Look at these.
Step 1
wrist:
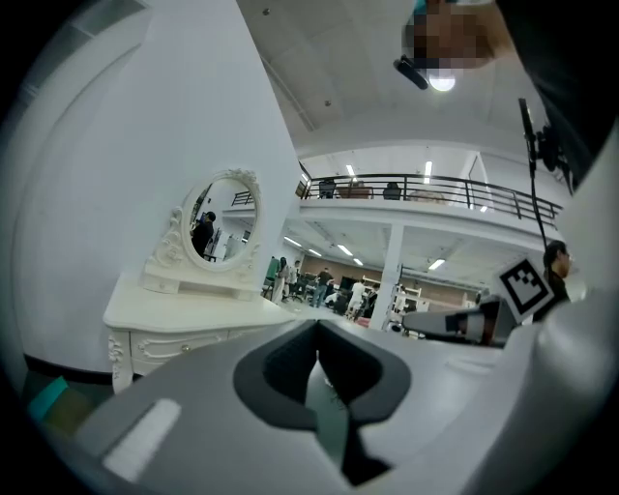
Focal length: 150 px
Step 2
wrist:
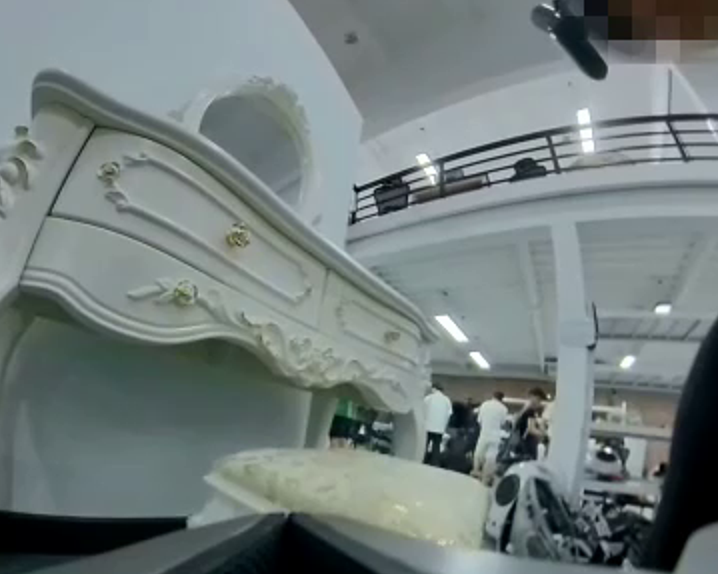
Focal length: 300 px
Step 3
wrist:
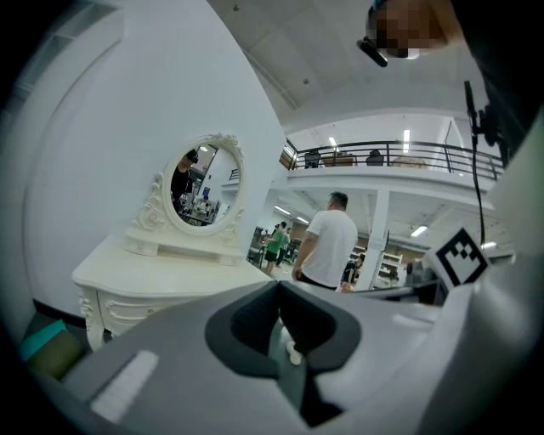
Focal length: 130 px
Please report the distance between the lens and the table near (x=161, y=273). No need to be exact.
0.4m

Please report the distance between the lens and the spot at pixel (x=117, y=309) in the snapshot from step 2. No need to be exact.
0.2m

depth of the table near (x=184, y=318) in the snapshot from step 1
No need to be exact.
0.4m

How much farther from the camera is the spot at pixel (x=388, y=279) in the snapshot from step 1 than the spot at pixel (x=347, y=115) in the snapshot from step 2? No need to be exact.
0.8m

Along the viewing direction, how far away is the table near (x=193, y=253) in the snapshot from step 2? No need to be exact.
0.3m

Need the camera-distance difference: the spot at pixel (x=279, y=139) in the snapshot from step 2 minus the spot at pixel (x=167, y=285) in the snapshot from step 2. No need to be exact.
0.8m

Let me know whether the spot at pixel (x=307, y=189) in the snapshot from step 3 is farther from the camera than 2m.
Yes

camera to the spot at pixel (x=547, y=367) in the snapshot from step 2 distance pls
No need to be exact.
5.8m

